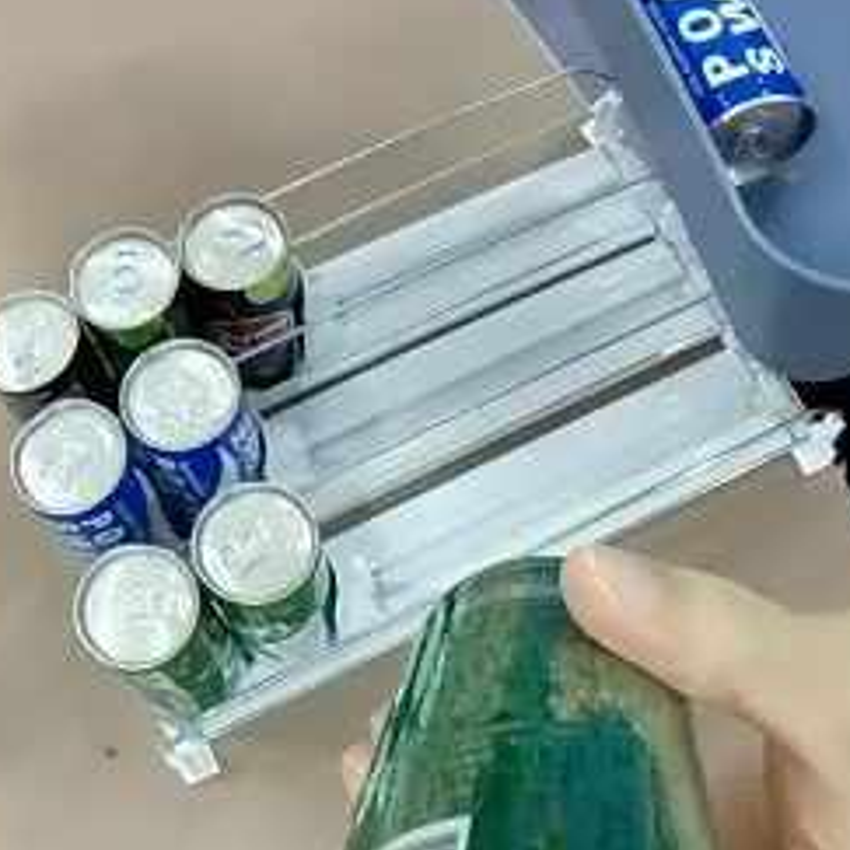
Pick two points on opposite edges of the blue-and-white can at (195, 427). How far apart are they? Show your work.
Physical size ≈ 4.8 cm
Opposite edges: (142, 454), (245, 402)
Apparent size = √((245 - 142)² + (454 - 402)²) = 115 px
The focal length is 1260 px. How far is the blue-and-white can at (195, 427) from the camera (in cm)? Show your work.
Depth = focal length · physical size / apparent size = 1260 · 4.8 / 115 = 52.6 cm
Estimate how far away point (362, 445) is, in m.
0.657
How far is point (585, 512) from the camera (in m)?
0.645
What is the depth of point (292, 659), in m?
0.605
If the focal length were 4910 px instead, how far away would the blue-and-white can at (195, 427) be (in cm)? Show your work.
Depth = focal length · physical size / apparent size = 4910 · 4.8 / 115 = 204.9 cm
